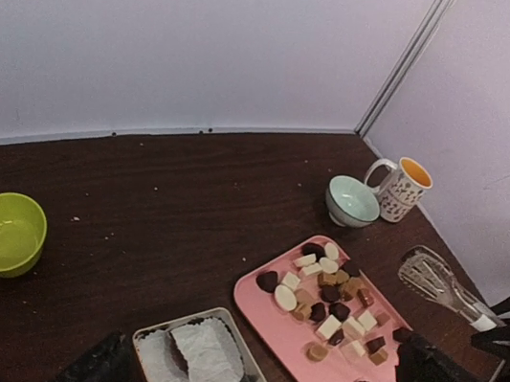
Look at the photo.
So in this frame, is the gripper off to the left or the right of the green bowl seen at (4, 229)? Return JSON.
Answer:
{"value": "right"}
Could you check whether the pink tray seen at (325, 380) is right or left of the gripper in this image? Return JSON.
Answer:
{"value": "right"}
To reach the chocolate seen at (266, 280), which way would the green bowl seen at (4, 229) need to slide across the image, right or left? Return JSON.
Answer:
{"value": "right"}
